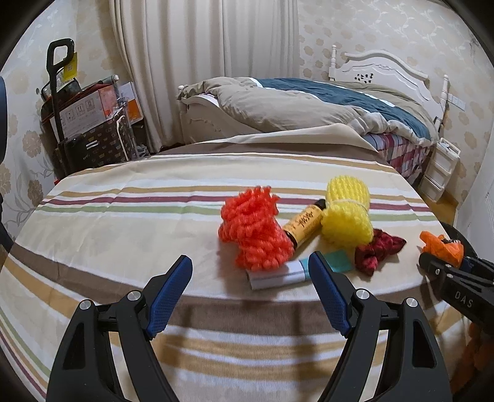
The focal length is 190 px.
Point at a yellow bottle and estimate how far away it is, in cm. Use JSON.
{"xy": [304, 224], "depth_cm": 16.3}
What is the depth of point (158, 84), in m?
1.322
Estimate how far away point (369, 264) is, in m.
0.137
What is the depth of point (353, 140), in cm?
30.4
